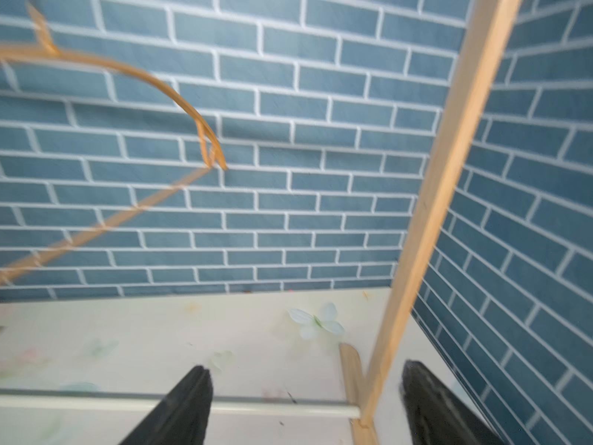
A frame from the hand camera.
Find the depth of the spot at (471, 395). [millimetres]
It's roughly 446 millimetres from the lens.
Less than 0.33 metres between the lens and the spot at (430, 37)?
No.
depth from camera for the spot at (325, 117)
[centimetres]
That's 45.7 centimetres.
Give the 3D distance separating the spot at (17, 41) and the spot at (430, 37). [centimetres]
61.9 centimetres
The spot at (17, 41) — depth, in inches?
I'd estimate 13.9 inches.
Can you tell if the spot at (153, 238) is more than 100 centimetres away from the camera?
No.
